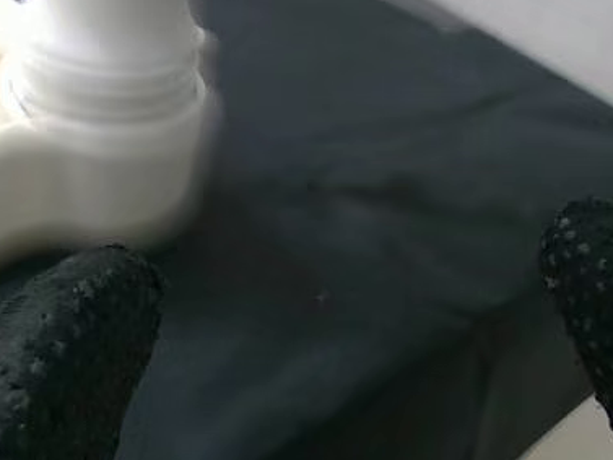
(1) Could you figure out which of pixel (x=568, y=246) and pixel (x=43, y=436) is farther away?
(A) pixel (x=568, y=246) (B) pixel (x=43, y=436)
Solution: A
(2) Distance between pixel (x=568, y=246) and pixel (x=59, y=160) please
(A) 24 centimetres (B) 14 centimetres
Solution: B
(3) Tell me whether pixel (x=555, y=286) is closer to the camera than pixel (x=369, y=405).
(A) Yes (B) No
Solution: A
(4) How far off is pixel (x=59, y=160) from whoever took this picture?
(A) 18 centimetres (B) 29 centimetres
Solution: A
